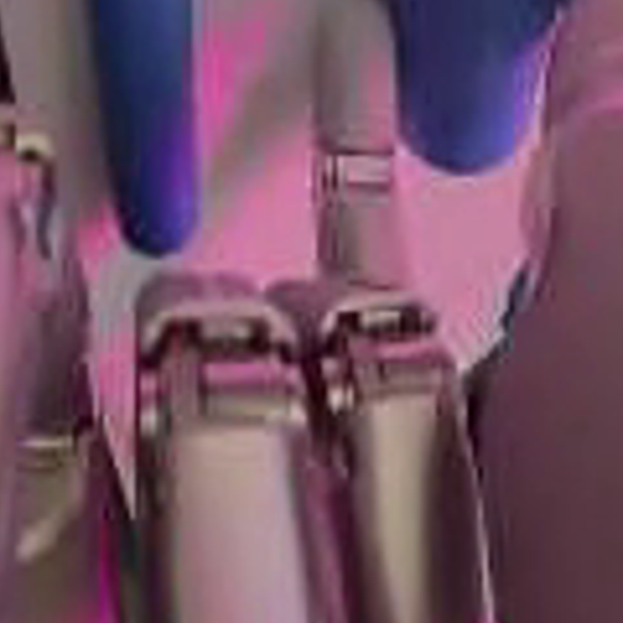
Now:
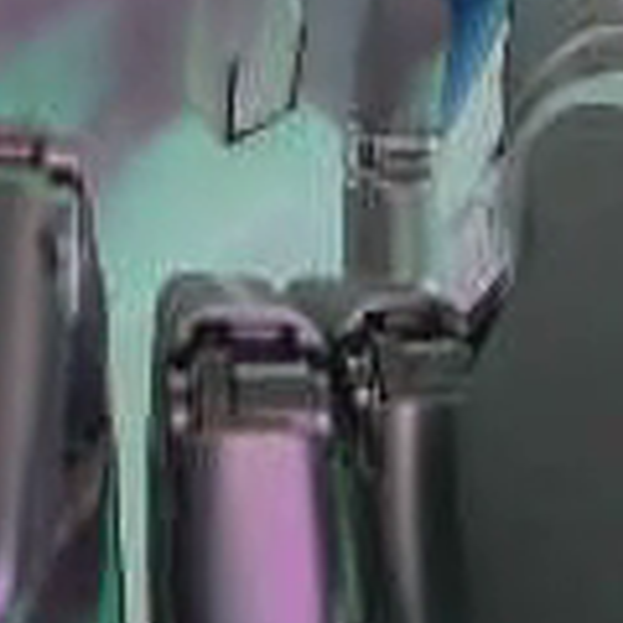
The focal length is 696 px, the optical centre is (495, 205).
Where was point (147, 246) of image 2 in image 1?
hidden
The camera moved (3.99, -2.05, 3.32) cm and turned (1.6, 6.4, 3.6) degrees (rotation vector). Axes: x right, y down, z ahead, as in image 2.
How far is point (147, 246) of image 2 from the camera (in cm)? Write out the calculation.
In image 1: hidden, so can't triangulate
Depth ≈ 14.5 cm
